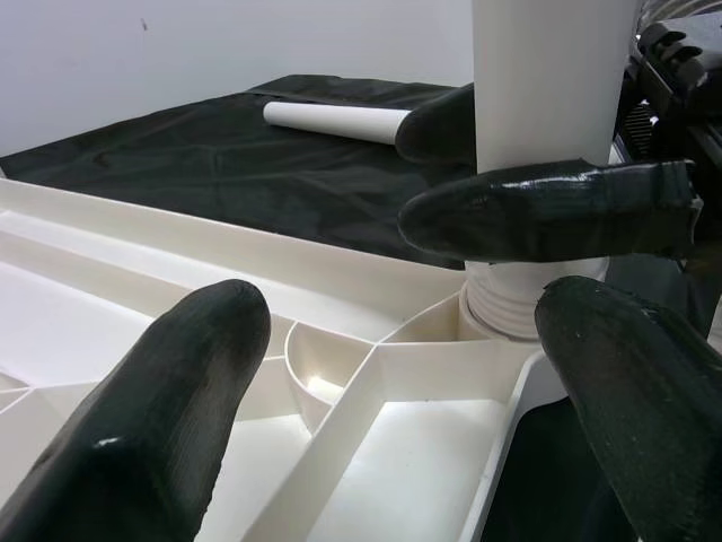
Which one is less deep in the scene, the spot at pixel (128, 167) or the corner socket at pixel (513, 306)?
the corner socket at pixel (513, 306)
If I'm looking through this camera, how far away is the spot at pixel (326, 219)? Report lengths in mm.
299 mm
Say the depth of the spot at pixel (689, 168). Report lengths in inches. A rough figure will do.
4 in
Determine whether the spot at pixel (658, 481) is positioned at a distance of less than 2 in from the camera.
no
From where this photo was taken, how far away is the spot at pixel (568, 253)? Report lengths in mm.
112 mm
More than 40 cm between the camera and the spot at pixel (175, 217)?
no
